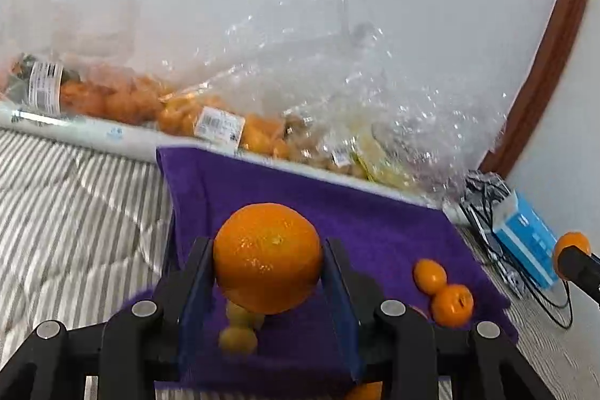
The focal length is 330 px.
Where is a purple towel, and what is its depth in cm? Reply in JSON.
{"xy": [384, 233], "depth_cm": 35.6}
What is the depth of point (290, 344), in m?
0.207
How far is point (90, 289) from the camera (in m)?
0.192
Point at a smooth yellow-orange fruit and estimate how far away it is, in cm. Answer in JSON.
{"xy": [268, 258], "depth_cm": 10.3}
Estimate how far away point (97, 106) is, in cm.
32.9
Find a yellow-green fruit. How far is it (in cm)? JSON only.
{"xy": [235, 339], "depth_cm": 17.7}
